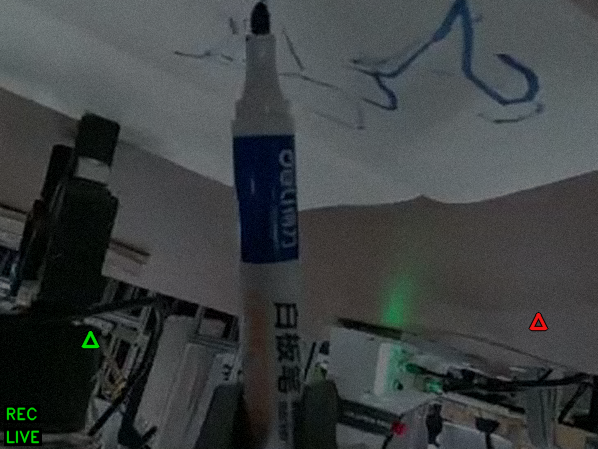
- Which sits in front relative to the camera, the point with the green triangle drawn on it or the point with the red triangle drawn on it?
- I'd say the point with the green triangle drawn on it.
